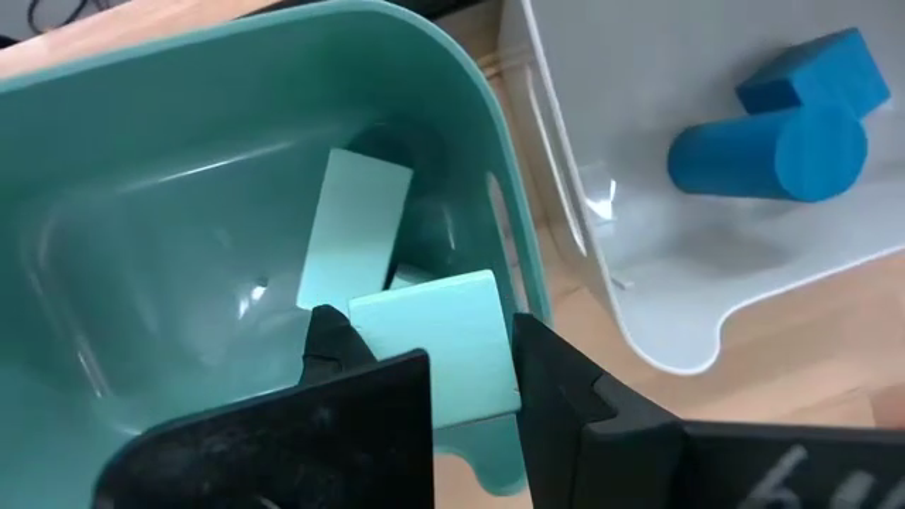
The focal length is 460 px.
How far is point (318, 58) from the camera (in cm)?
12.7
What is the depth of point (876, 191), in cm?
19.3
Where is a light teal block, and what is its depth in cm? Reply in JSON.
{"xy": [365, 183], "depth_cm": 15.9}
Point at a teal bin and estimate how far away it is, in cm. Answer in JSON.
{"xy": [171, 135], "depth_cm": 15.9}
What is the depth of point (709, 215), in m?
0.20
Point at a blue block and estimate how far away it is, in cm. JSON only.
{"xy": [825, 72], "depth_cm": 16.0}
